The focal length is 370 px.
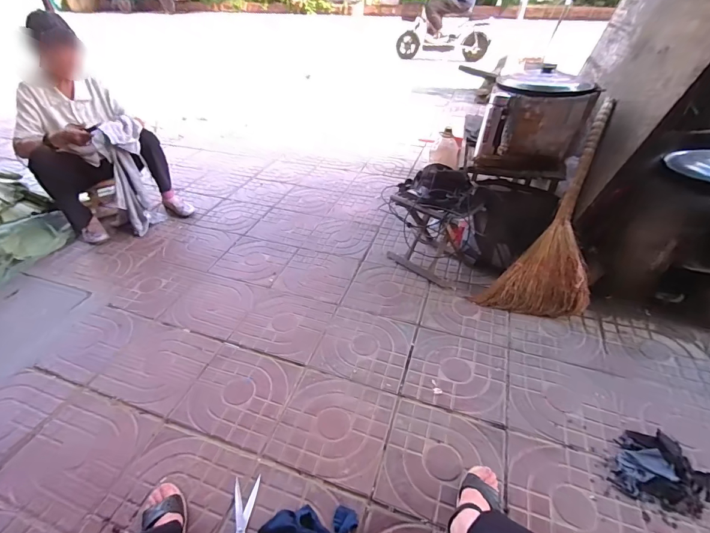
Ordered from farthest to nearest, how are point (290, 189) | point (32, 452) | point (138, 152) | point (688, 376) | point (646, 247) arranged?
point (290, 189)
point (138, 152)
point (646, 247)
point (688, 376)
point (32, 452)

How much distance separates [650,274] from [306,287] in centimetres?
126.7

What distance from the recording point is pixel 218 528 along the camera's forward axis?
79.1 centimetres

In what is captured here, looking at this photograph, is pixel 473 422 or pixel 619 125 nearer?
pixel 473 422

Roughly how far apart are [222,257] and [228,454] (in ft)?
2.938

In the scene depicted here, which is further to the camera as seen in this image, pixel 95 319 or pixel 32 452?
pixel 95 319

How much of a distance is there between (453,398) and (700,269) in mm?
972

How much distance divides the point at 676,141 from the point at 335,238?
1453mm

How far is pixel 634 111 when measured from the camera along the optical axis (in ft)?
4.370

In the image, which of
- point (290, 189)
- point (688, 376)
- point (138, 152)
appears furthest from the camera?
point (290, 189)

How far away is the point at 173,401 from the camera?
1.034m

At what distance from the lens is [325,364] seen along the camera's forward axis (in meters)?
1.180

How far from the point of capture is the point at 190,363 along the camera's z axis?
1.149m

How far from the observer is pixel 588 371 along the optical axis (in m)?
1.227

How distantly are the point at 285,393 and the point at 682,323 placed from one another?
56.52 inches

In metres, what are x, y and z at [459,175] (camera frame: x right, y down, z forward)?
(0.375, -0.329, 1.376)

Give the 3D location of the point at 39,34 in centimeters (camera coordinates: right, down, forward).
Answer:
(-127.7, -93.4, 146.0)

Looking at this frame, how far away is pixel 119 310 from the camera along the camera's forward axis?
132.6 centimetres

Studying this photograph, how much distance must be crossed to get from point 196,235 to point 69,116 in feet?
2.275

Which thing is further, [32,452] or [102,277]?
[102,277]

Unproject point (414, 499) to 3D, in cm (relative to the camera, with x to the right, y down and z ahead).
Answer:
(14.1, 57.0, 87.1)

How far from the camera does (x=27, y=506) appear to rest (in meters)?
0.791

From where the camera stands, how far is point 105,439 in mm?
937
